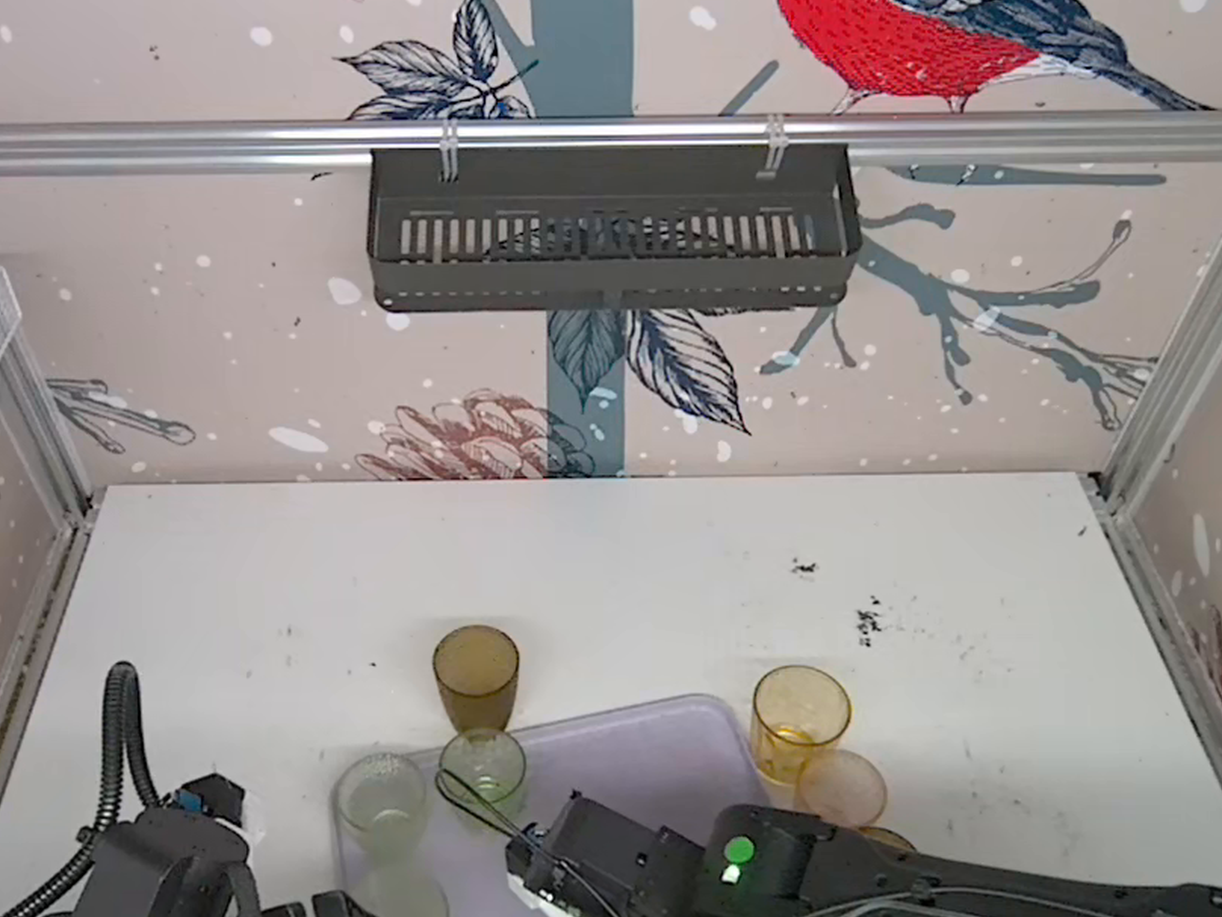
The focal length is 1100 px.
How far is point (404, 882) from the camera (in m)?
0.820
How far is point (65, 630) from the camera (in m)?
1.121
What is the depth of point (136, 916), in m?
0.495
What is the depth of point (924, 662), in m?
1.089
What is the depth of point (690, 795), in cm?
99.0
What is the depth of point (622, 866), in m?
0.596
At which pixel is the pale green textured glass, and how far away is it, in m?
(386, 798), 0.930 m
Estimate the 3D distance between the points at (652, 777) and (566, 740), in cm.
8.6
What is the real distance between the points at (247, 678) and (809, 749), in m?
0.536
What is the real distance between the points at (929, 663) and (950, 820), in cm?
17.8
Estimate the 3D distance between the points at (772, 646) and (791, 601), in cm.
7.6
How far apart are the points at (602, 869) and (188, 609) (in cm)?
67.6
